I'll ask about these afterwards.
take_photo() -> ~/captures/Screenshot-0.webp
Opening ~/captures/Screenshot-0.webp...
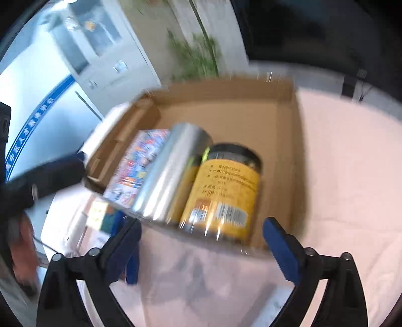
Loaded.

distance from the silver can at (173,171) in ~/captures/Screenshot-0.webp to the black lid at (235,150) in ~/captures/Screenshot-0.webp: 85 mm
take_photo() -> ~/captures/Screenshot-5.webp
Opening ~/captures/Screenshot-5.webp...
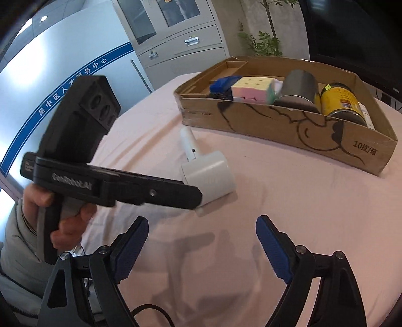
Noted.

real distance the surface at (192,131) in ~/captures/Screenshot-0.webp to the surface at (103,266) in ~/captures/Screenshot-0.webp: 208 mm
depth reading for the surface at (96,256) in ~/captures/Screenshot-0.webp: 58 mm
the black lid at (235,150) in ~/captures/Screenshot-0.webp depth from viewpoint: 184 mm
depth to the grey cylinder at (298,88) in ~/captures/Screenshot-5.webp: 177 mm
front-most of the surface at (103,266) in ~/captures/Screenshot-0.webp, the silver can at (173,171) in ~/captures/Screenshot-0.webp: the surface at (103,266) in ~/captures/Screenshot-0.webp
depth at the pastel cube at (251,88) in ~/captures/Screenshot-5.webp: 200 mm
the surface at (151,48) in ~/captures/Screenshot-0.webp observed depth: 595 mm
